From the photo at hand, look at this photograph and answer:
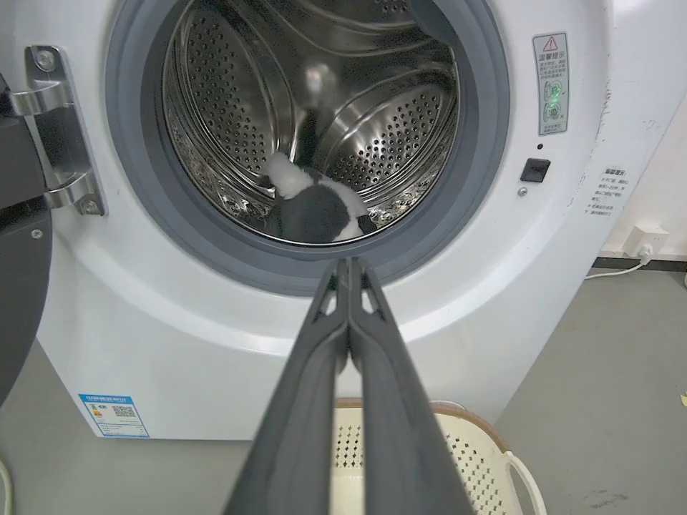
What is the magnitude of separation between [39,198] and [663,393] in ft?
3.487

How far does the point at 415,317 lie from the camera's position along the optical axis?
416 millimetres

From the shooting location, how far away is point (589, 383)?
0.711 metres

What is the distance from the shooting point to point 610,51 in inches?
9.59

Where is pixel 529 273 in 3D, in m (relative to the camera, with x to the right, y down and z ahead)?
(0.195, 0.017, 0.363)

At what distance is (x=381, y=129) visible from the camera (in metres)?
0.672

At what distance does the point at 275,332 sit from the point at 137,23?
322mm

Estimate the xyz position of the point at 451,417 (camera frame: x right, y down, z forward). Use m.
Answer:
(0.145, 0.217, 0.472)

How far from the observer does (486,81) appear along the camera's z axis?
0.269m

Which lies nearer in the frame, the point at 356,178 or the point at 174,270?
the point at 174,270

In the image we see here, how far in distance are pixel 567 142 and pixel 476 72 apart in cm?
11.0

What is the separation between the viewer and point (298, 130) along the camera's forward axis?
2.170ft

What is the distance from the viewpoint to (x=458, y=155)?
0.337m

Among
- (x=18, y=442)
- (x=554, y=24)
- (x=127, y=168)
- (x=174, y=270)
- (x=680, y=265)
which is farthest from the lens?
(x=680, y=265)

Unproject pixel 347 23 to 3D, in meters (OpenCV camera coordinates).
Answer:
(0.004, -0.381, 0.555)

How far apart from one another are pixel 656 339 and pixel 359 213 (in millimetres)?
862

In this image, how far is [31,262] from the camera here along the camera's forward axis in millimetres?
277

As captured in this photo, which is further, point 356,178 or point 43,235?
point 356,178

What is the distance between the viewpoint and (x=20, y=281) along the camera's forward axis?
0.274 meters

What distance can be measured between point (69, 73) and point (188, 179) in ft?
0.490

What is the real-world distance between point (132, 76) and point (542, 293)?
435 mm

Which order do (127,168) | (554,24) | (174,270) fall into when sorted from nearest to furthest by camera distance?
(554,24), (127,168), (174,270)

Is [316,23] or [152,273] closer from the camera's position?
[152,273]
